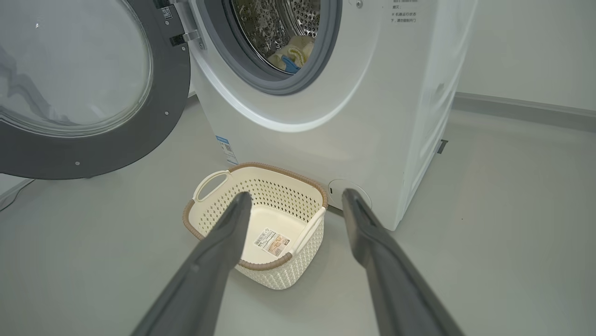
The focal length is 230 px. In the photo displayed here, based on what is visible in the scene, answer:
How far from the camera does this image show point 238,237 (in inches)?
3.28

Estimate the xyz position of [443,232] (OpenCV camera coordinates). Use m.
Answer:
(0.314, 0.144, 0.489)

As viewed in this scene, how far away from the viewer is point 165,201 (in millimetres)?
719

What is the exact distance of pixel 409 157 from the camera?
14.06 inches

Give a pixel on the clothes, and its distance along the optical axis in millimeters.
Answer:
(290, 56), 581 millimeters

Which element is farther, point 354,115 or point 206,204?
point 206,204

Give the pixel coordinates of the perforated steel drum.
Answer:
[274,18]

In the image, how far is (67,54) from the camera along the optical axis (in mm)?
352

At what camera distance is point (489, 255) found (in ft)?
1.430

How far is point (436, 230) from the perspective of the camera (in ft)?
1.625

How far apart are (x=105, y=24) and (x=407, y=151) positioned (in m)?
0.543

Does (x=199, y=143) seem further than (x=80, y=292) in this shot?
Yes

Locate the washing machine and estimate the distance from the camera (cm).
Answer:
(372, 116), 34.8 cm

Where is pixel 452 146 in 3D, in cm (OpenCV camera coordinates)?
(47.5, -5.8, 69.5)

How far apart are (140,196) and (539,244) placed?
1.066 metres

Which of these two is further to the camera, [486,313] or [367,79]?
[486,313]

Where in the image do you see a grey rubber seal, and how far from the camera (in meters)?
(326, 46), 0.339 meters

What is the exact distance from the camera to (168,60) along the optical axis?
46.1 cm

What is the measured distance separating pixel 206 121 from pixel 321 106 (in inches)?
34.38

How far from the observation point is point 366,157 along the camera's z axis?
1.328 ft

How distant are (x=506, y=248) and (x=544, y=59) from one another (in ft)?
1.844
